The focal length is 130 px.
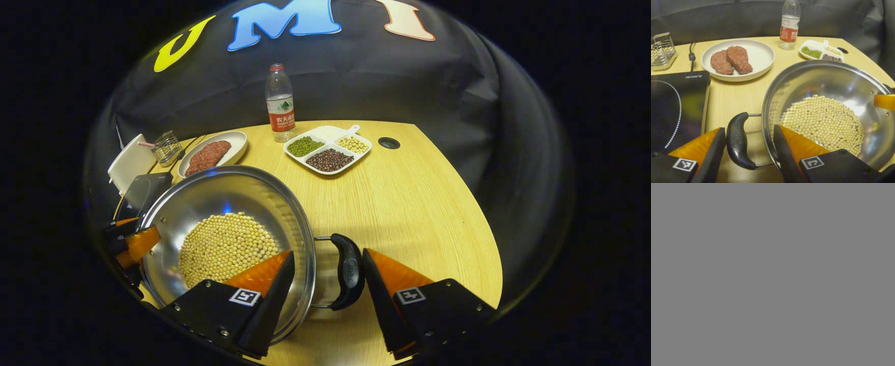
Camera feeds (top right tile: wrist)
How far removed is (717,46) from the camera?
1.234ft

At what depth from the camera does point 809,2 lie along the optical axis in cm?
42.8

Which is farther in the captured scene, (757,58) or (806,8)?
(806,8)

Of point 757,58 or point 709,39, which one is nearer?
point 757,58

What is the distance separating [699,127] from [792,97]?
6.81 inches

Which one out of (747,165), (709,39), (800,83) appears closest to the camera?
(747,165)

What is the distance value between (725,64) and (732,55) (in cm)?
3.5

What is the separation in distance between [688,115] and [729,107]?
0.10m

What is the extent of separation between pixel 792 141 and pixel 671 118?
7.03 inches

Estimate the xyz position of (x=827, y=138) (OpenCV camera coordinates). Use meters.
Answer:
(0.103, 0.100, 0.207)

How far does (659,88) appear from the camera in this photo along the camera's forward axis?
183 millimetres

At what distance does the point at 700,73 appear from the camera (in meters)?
0.23

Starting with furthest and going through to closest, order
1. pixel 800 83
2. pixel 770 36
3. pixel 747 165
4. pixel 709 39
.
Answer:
pixel 770 36, pixel 709 39, pixel 800 83, pixel 747 165

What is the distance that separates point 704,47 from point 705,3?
8.36 inches

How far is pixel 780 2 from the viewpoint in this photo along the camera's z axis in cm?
41.5

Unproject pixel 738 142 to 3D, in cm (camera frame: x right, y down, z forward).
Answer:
(-3.5, 6.6, 12.7)

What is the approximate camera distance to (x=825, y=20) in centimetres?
51.0

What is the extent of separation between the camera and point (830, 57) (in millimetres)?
395

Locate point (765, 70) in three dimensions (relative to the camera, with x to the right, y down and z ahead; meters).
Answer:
(-0.019, -0.057, 0.309)

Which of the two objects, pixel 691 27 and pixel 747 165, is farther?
pixel 691 27

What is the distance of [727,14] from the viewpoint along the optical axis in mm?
399

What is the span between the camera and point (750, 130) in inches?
8.72

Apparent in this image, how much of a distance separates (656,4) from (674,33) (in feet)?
0.62
